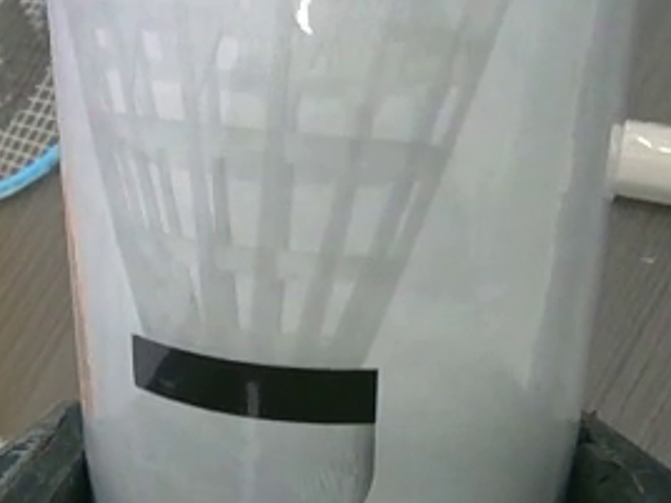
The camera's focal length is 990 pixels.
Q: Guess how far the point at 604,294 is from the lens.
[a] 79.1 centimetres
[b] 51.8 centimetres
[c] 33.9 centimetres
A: [c]
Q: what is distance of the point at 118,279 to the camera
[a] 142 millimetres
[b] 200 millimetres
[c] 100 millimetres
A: [c]
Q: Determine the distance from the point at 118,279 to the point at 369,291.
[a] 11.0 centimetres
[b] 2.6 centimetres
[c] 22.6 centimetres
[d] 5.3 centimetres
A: [b]
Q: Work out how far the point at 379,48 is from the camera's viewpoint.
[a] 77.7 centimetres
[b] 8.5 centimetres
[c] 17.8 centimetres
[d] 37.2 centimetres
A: [b]
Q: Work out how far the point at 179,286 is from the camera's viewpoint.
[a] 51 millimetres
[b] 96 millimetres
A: [b]
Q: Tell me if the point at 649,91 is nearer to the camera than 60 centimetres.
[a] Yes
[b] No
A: [a]
